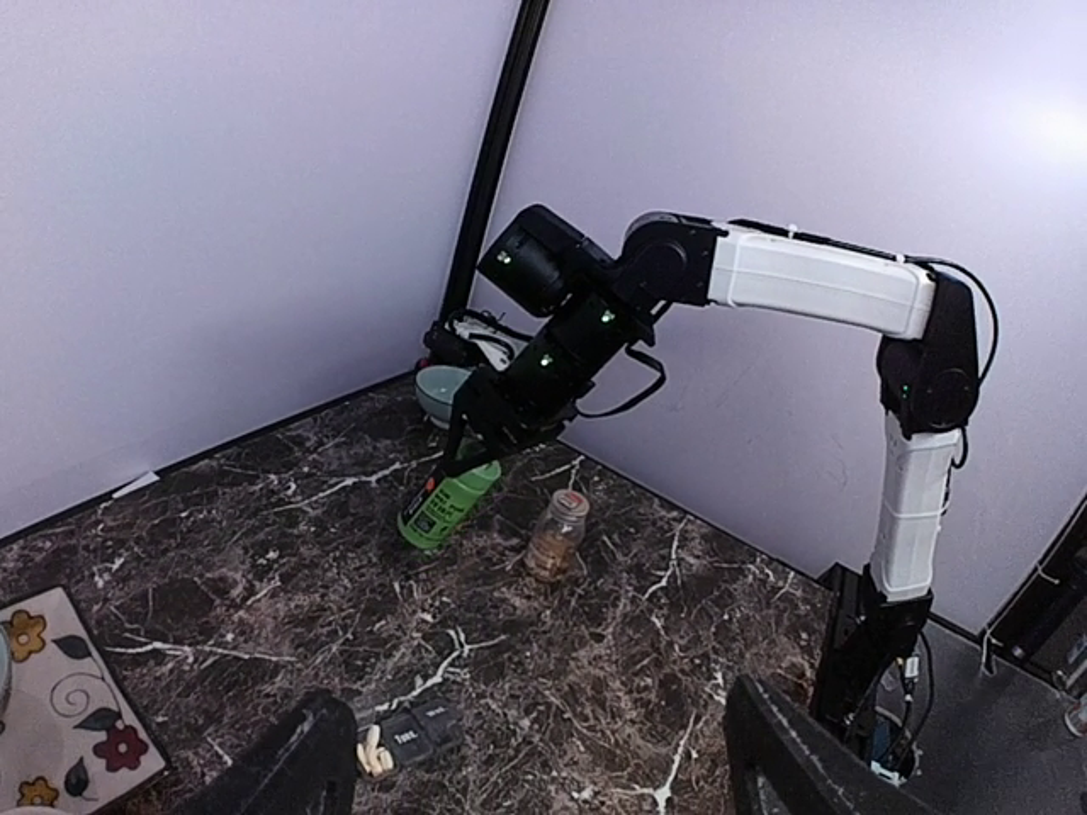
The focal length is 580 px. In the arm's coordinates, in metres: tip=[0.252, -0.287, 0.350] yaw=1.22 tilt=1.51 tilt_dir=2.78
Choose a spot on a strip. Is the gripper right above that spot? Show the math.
Strip: pixel (416, 734)
Going straight down, the gripper lands: below the picture
Offset right in the picture ≈ -0.010 m
Offset up in the picture ≈ 0.173 m
Picture right, in the arm's axes = (cos(yaw), sin(yaw)) = (cos(1.22), sin(1.22)) = (0.344, 0.939)
Picture up, in the arm's axes = (-sin(yaw), cos(yaw)) = (-0.939, 0.344)
Move = offset right · picture right + offset up · picture up = -0.010 · (0.344, 0.939) + 0.173 · (-0.939, 0.344) = (-0.166, 0.050) m
Target = tip + move = (0.252, -0.287) + (-0.166, 0.050) = (0.086, -0.237) m
Distance to move = √((-0.166)² + 0.050²) = 0.173 m
Lined up (within 0.02 m)? 0.173 ≥ 0.02, so no
